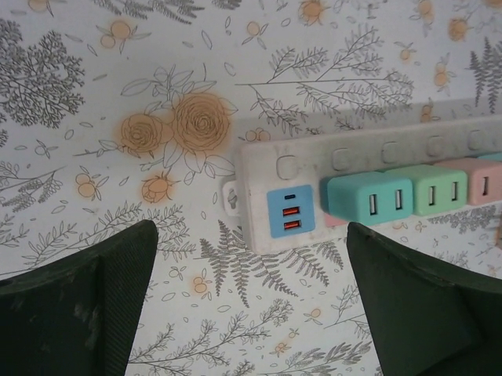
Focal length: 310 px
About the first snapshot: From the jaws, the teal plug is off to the right as seen in the photo.
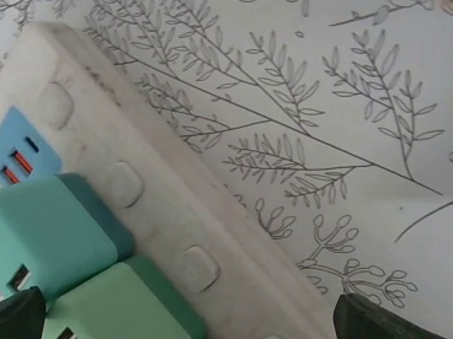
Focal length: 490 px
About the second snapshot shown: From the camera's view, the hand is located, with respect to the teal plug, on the right.
